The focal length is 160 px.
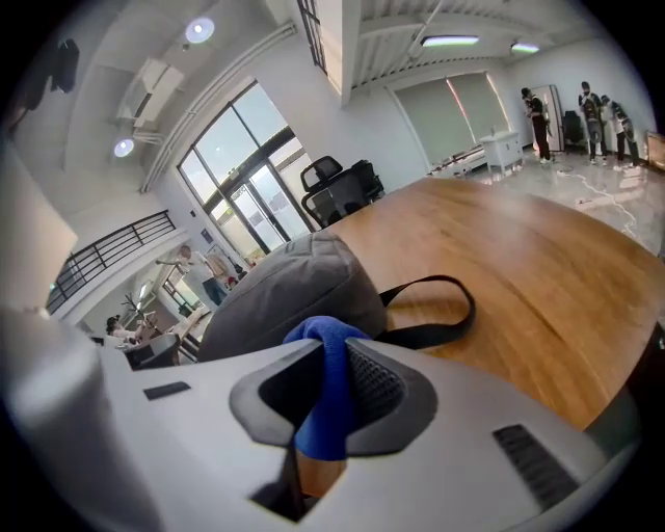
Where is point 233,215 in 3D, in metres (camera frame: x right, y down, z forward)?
(-2.979, -1.344, 4.164)

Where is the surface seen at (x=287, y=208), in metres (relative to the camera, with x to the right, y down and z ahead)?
(-1.236, -1.417, 4.067)

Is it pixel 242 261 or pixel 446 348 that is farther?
pixel 242 261

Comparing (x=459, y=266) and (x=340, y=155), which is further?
(x=340, y=155)

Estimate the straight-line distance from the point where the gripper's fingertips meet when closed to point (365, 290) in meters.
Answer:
0.073

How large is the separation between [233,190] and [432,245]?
501.5 cm

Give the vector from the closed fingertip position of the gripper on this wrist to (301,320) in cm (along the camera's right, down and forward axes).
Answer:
(-2.4, 0.7, 4.3)

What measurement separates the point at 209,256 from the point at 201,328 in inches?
90.84

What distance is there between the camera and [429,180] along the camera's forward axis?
67.4cm

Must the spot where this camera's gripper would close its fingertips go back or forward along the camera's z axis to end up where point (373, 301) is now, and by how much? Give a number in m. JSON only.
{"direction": "forward", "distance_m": 0.062}

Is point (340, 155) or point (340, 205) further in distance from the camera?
point (340, 155)

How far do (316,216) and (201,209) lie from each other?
192.56 inches

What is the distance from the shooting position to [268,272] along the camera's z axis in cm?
21.0

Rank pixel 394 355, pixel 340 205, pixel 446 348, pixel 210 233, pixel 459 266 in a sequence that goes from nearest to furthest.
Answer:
1. pixel 394 355
2. pixel 446 348
3. pixel 459 266
4. pixel 340 205
5. pixel 210 233

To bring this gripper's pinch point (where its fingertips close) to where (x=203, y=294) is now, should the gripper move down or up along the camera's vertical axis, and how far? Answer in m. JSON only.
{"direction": "down", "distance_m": 1.103}

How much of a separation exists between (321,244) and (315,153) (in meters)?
3.740

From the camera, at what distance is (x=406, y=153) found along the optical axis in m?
2.890

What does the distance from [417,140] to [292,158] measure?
294.7 cm

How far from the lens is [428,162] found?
2908mm

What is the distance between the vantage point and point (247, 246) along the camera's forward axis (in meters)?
4.615

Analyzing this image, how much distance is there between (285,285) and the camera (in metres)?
0.177

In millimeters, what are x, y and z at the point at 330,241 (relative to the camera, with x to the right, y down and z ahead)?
(-4, -34, 282)

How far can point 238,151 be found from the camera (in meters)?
3.327

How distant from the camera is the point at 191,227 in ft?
13.113

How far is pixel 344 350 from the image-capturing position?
0.097 meters

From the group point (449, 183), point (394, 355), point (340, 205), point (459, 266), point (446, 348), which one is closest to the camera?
point (394, 355)

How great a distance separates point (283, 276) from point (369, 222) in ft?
1.680
